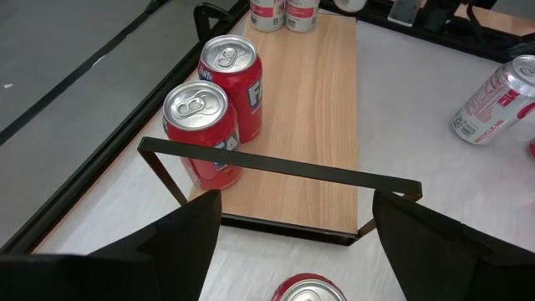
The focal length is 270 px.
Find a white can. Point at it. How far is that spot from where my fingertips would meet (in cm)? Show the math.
Where the fingertips would meet: pixel (295, 200), depth ≈ 11.0 cm
White can: pixel (298, 17), depth ≈ 44.3 cm
Ahead = object depth - fingertip depth = 44.3 - 11.0 = 33.3 cm
Right of the fingertips ≈ 3.6 cm
Down from the fingertips ≈ -24.3 cm
Straight-line distance = √(ahead² + right² + down²) = √(33.3² + 3.6² + (-24.3)²) = 41.4 cm
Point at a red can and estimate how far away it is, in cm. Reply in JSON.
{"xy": [229, 63], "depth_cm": 25.3}
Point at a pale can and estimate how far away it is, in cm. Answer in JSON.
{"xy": [500, 104], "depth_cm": 34.6}
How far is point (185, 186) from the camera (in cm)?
36.1
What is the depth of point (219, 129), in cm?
22.3
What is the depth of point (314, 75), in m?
0.42
